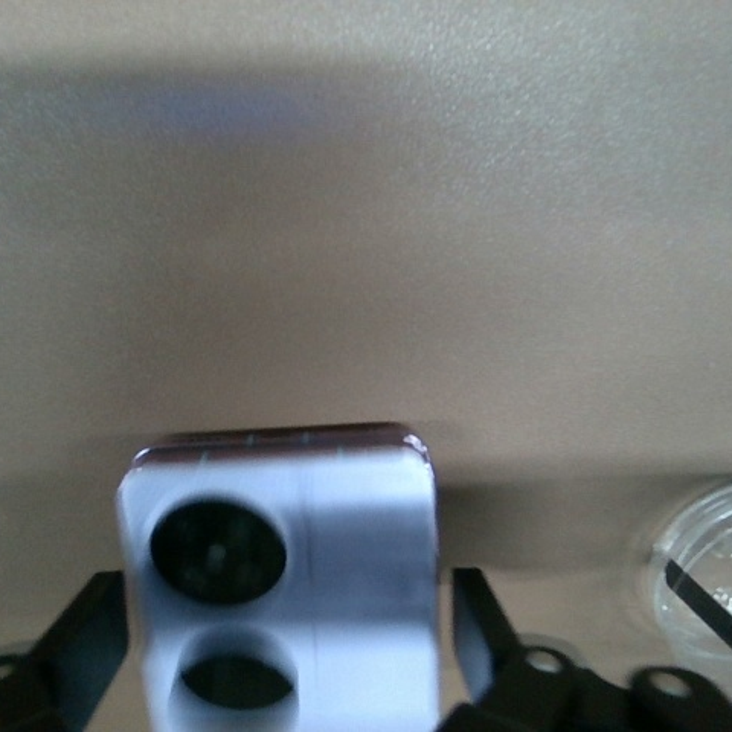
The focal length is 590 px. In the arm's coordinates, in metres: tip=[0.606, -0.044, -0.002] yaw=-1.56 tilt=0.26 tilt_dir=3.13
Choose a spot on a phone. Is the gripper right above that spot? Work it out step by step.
Phone: at (279, 545)
Spot straight below the gripper: (289, 583)
Offset right in the image ≈ -0.001 m
Offset up in the image ≈ 0.026 m
Image right, in the arm's axes = (cos(yaw), sin(yaw)) = (cos(-1.56), sin(-1.56)) = (0.011, -1.000)
Image up, in the arm's axes = (-sin(yaw), cos(yaw)) = (1.000, 0.011)
Move = offset right × image right + offset up × image up = -0.001 × (0.011, -1.000) + 0.026 × (1.000, 0.011) = (0.026, 0.001) m
New position = tip + move = (0.606, -0.044) + (0.026, 0.001) = (0.632, -0.043) m
Length of the move = √(0.026² + 0.001²) = 0.026 m
Lined up (within 0.02 m)? 0.026 ≥ 0.02, so no
